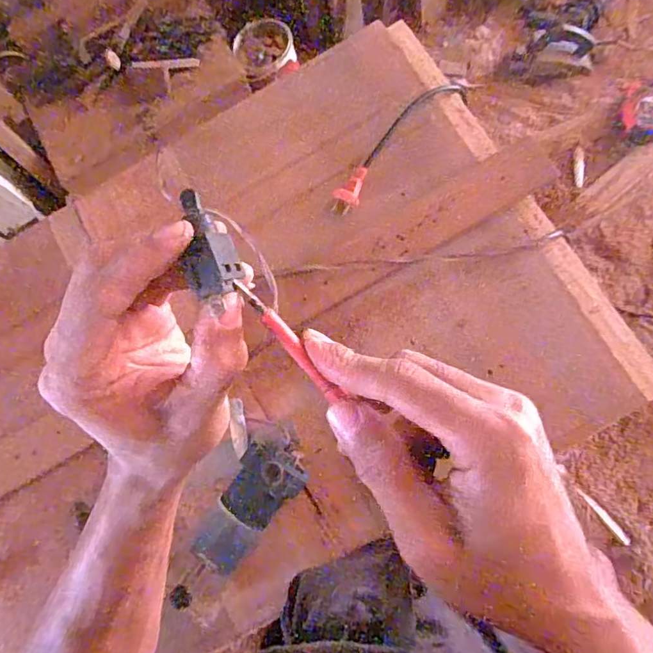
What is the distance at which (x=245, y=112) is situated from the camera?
0.75 m

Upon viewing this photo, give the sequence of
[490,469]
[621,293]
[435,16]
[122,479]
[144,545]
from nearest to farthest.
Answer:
[490,469], [122,479], [144,545], [621,293], [435,16]

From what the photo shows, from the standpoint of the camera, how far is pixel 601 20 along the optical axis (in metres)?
1.85

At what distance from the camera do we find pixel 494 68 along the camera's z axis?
69.11 inches

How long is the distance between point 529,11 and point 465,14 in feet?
0.69

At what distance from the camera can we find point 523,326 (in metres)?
0.66

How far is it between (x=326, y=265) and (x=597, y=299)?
14.15 inches

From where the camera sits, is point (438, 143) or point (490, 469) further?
point (438, 143)

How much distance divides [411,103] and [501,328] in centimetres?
33.7

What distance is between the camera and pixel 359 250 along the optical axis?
677 millimetres

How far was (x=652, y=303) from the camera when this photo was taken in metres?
1.55

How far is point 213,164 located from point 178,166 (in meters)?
0.05

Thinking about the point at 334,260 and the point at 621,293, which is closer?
the point at 334,260

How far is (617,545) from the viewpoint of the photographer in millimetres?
1342

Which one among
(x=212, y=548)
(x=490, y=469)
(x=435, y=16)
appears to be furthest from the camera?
(x=435, y=16)

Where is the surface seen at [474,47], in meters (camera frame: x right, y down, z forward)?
(0.517, -0.978, 1.773)

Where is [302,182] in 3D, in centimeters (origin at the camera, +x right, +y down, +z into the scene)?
(-3.4, -20.3, 70.5)

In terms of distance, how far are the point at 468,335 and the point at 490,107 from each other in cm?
136.4

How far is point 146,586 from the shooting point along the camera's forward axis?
0.29 m

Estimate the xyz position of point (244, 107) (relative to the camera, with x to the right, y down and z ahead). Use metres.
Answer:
(-0.125, -0.333, 0.757)

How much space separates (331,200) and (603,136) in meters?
0.38

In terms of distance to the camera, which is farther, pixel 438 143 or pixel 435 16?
pixel 435 16

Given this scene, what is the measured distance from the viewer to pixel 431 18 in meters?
1.80
